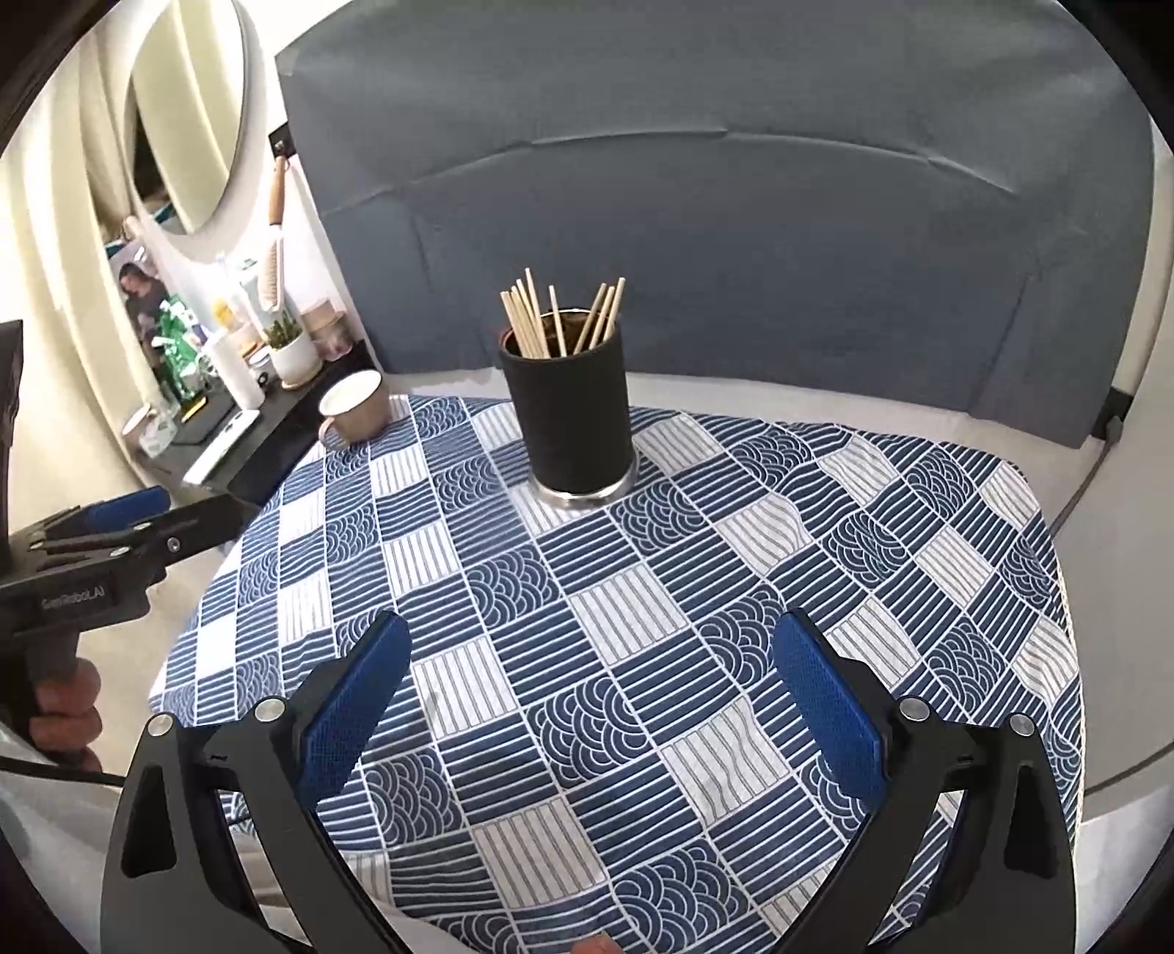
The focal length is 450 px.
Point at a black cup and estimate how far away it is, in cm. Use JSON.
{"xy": [569, 402], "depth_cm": 36.3}
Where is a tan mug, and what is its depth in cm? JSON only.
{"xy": [356, 409], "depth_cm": 53.2}
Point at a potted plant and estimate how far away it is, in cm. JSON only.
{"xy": [295, 356], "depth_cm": 58.3}
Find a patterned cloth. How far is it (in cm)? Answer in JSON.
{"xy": [593, 750], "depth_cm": 28.1}
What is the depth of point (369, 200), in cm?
47.8
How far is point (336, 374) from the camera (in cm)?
64.1
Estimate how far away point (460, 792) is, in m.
0.27
